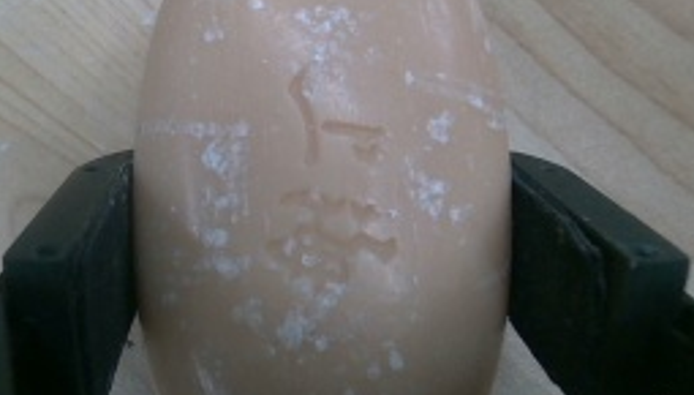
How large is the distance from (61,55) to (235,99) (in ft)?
0.181

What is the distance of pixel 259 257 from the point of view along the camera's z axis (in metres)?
0.075

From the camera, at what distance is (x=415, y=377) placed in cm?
7.8

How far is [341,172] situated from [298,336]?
2.1 cm

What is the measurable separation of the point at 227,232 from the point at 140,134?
0.81 inches

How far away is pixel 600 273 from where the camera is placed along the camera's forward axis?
75 millimetres

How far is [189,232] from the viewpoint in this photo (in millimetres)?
77

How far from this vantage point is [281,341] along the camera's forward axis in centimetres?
7.5

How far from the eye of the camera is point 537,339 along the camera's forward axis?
3.46 inches

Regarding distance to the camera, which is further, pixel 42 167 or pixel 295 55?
pixel 42 167

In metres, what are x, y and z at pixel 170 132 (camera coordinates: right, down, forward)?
(-0.024, -0.009, 0.078)

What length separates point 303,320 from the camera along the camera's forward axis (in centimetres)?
7.5

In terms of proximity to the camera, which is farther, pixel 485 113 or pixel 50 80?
pixel 50 80

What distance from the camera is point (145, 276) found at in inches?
3.22

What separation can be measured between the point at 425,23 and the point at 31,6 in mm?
79

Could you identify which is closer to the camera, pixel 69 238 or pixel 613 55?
pixel 69 238

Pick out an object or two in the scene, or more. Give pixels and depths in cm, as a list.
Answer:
- soap bar (319, 192): 7.5 cm

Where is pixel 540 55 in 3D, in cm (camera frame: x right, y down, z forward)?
(3.7, -2.8, 12.0)
